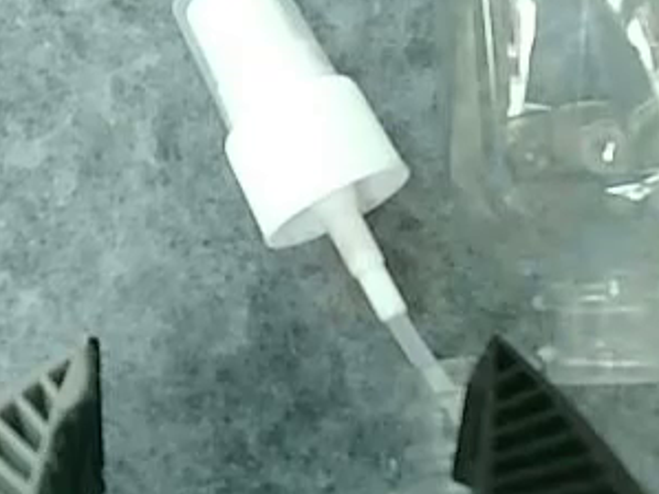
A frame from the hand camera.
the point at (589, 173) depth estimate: 149 mm
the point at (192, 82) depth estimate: 163 mm
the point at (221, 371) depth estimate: 150 mm
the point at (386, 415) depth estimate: 151 mm
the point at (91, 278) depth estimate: 152 mm
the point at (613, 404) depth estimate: 155 mm
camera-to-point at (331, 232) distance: 145 mm
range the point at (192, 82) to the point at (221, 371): 48 mm
